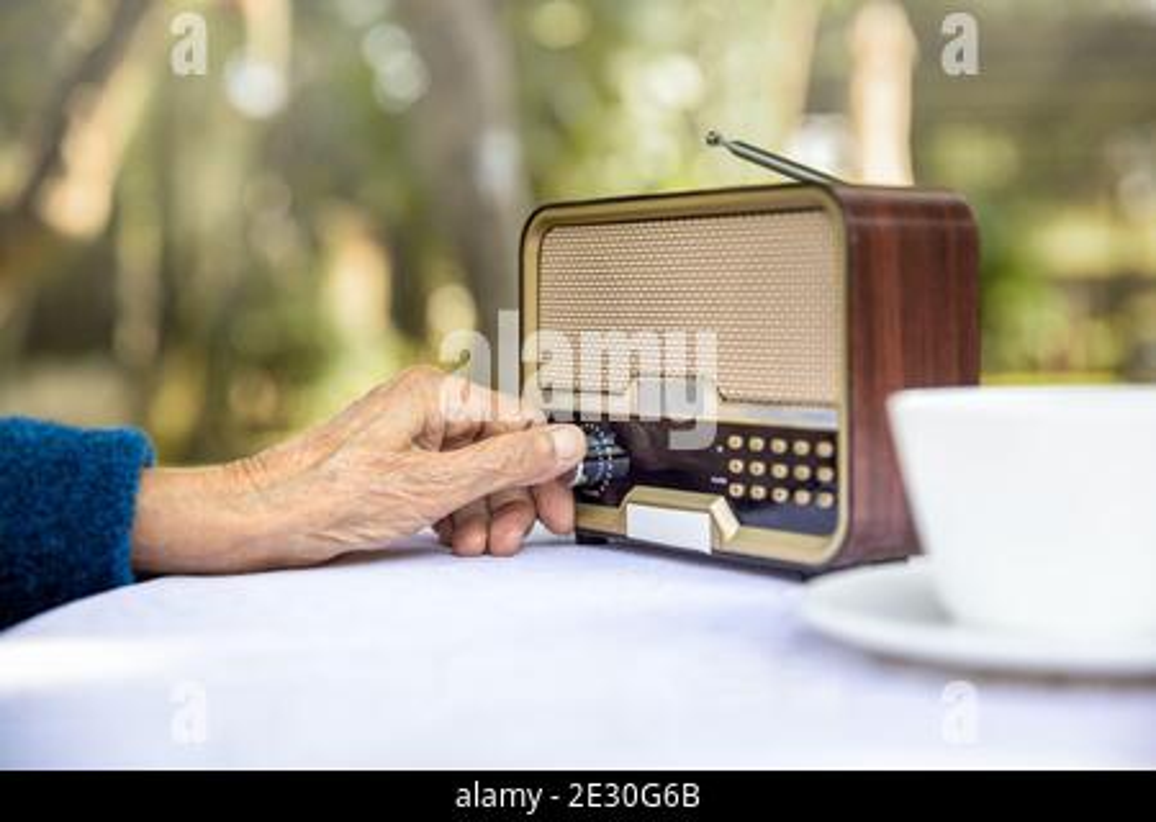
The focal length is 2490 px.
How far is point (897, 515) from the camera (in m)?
1.08
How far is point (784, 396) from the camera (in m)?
1.10
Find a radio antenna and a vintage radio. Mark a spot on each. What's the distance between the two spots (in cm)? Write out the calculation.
Radio antenna: pixel (771, 160), depth ≈ 113.0 cm
Vintage radio: pixel (759, 358), depth ≈ 111.9 cm
Gap in the image plane ≈ 9.0 cm
Depth gap = 113.0 - 111.9 = 1.1 cm
Total distance = √(gap in the image plane² + depth gap²) = √(9.0² + 1.1²) = 9.1 cm
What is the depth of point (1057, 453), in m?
0.86
